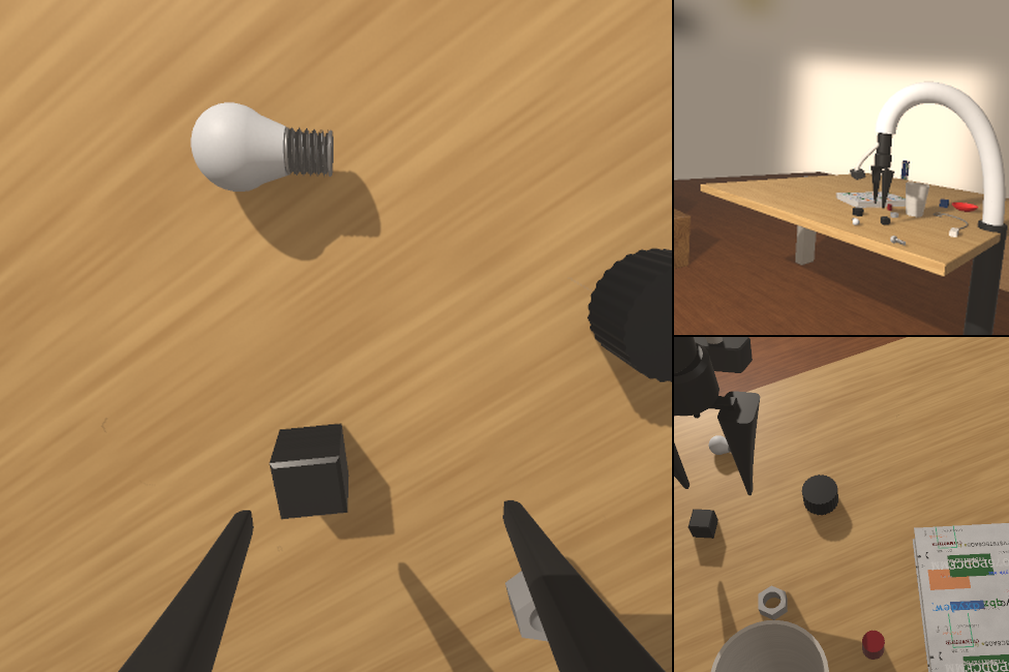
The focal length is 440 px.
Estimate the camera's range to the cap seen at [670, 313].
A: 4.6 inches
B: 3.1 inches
A
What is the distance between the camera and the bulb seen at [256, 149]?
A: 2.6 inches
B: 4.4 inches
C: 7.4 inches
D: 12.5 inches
B
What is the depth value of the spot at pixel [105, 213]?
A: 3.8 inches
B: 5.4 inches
B
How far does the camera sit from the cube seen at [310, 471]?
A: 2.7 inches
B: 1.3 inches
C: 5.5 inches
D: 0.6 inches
C
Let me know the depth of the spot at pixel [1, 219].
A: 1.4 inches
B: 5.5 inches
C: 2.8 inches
B
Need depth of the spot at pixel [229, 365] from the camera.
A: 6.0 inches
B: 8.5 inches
A
